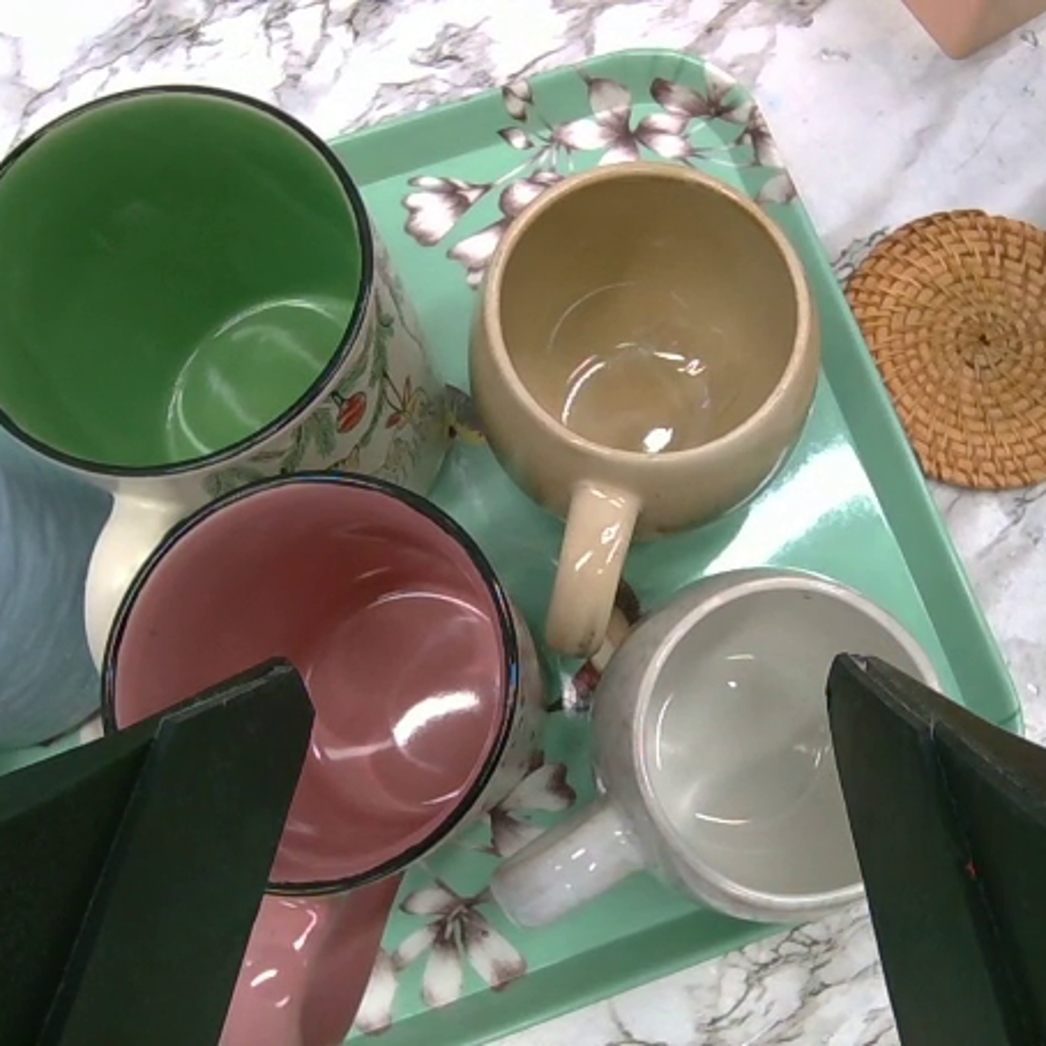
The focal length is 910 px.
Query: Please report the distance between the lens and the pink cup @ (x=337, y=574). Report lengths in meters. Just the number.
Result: 0.26
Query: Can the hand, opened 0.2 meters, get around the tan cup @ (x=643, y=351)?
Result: yes
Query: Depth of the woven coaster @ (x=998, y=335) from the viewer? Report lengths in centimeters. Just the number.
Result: 33
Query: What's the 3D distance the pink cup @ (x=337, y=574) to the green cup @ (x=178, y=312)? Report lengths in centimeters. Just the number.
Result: 10
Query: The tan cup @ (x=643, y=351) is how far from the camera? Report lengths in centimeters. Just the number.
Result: 31
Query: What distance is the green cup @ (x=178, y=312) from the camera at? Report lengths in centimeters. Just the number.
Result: 28
